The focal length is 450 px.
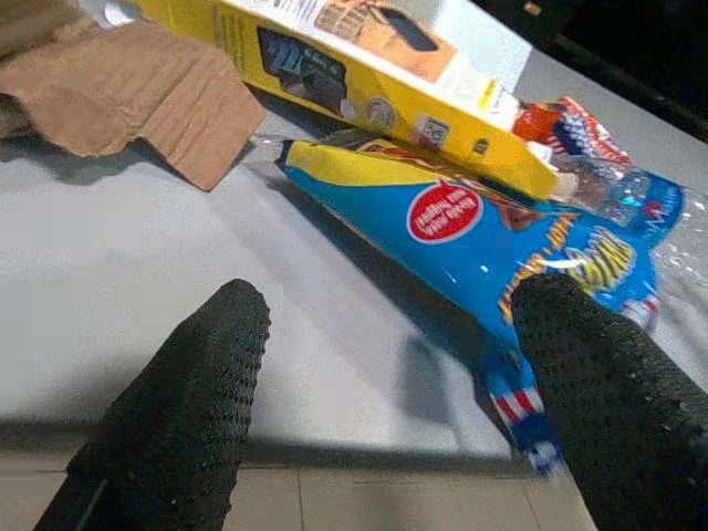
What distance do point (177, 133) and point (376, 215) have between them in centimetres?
7.1

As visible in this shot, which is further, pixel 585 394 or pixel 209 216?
pixel 209 216

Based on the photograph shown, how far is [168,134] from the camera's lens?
0.145 meters

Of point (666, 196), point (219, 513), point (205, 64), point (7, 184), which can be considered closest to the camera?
point (219, 513)

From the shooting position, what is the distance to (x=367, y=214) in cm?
14.8

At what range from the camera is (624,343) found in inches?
2.77

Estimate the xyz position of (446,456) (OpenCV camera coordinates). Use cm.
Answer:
(2.5, 5.4, 12.7)

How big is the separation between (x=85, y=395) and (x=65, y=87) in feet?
0.283

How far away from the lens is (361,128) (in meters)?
0.182

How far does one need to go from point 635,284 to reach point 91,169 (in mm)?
182

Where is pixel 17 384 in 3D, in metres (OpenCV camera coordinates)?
(-0.072, 0.025, 0.094)

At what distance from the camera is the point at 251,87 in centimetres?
20.4

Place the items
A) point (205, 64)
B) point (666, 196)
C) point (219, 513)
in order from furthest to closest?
point (666, 196)
point (205, 64)
point (219, 513)

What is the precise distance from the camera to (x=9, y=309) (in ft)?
0.339

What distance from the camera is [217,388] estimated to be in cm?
7.1

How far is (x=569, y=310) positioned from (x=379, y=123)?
0.379 ft

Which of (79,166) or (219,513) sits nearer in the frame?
(219,513)

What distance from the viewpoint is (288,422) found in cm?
11.3

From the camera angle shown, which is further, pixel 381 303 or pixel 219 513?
pixel 381 303

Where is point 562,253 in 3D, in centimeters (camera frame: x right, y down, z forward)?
(6.6, -0.3, 14.2)

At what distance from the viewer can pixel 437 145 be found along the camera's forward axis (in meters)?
0.167

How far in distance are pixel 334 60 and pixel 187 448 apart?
0.480 ft

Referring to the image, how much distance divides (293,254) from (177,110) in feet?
0.204
